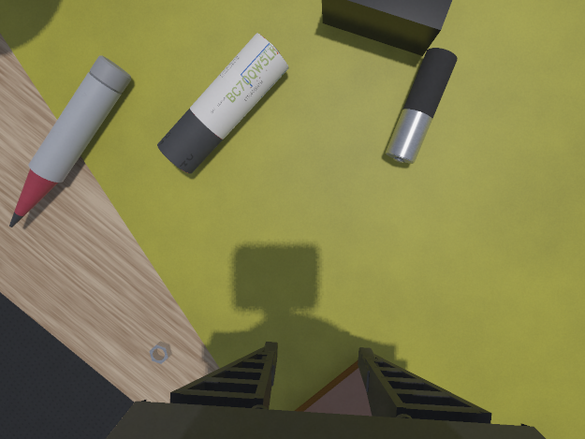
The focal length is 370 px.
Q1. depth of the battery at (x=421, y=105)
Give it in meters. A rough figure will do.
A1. Roughly 0.16 m from the viewpoint.

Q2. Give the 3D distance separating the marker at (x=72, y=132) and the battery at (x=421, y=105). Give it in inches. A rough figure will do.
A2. It comes to 7 in.

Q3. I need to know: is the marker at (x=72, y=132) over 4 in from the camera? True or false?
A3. true

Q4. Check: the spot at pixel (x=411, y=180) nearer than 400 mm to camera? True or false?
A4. true

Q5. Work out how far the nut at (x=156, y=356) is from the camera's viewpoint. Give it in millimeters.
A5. I'd estimate 202 mm.

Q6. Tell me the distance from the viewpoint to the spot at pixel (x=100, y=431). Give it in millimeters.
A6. 1153 mm, roughly.

